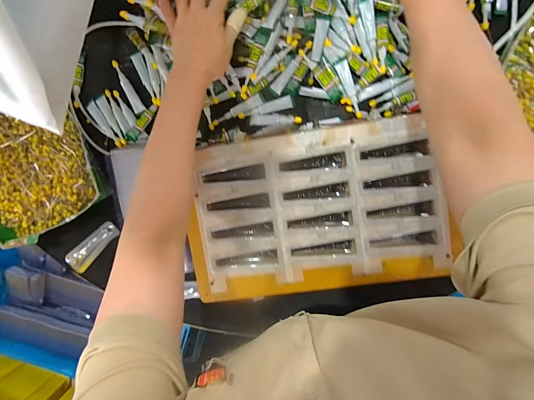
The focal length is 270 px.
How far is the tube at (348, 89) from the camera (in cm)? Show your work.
Opposite edges: (339, 61), (356, 112)
Physical size ≈ 7.4 cm
Apparent size = sqrt((356 - 339)^2 + (112 - 61)^2) = 54 px
Depth = focal length * physical size / apparent size = 270 * 7.4 / 54 = 37.0 cm
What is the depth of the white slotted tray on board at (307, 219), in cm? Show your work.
Opposite edges: (187, 235), (442, 195)
Physical size ≈ 35.8 cm
Apparent size = sqrt((442 - 187)^2 + (235 - 195)^2) = 258 px
Depth = focal length * physical size / apparent size = 270 * 35.8 / 258 = 37.5 cm
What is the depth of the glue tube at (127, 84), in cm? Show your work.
Opposite edges: (111, 63), (141, 112)
Physical size ≈ 8.5 cm
Apparent size = sqrt((141 - 111)^2 + (112 - 63)^2) = 57 px
Depth = focal length * physical size / apparent size = 270 * 8.5 / 57 = 40.3 cm
